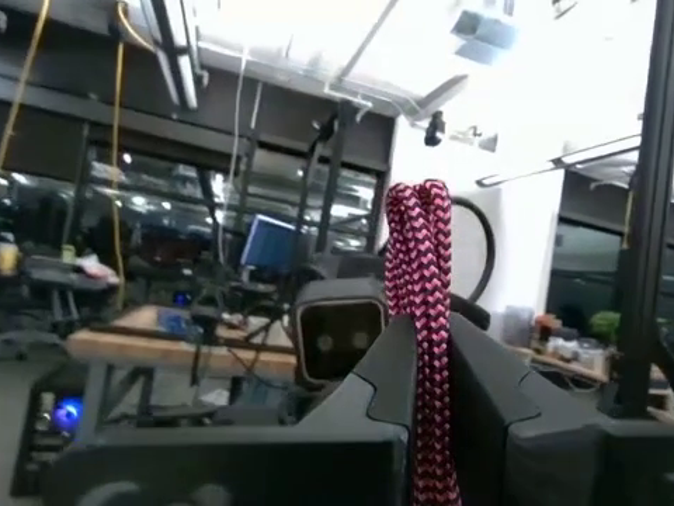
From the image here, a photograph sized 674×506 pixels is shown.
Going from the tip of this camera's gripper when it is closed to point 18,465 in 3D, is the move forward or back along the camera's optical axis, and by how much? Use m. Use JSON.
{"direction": "forward", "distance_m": 1.835}

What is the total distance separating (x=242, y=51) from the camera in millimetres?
4338

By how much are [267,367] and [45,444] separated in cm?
111.9

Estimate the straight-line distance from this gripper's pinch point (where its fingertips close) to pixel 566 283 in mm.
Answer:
5507

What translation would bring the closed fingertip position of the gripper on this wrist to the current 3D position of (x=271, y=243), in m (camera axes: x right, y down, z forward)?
(-0.437, -0.078, 2.912)

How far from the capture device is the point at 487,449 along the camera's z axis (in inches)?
2.83

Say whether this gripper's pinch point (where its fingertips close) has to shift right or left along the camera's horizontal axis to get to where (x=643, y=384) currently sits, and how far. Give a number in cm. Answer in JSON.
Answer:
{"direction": "right", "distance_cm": 33.8}

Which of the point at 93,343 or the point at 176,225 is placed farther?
the point at 176,225

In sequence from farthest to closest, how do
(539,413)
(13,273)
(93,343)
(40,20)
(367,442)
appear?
1. (40,20)
2. (13,273)
3. (93,343)
4. (539,413)
5. (367,442)

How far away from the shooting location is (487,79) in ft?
12.55

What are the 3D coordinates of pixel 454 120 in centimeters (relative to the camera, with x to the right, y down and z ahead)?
(121.1, -136.6, 459.2)

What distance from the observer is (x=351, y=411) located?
0.203 ft

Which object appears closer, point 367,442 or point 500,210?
point 367,442

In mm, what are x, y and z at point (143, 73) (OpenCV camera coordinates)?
(-1740, -1625, 4309)

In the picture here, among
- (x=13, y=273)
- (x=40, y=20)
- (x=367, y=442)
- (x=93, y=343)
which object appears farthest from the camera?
(x=40, y=20)

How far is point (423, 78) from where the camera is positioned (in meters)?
4.21

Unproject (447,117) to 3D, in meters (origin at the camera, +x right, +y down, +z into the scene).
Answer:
(1.135, -1.390, 4.585)

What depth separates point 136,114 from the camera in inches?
167.95

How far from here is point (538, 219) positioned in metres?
4.46

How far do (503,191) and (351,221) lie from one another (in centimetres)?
162.3

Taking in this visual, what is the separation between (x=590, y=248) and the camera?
5101 millimetres

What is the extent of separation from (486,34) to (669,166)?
2628 mm

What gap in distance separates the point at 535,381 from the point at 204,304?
160.0 cm

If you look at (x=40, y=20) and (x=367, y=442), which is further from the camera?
(x=40, y=20)

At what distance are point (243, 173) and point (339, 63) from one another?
54.32 inches

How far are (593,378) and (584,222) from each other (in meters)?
2.84

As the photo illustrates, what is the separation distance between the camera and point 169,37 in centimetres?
281.6
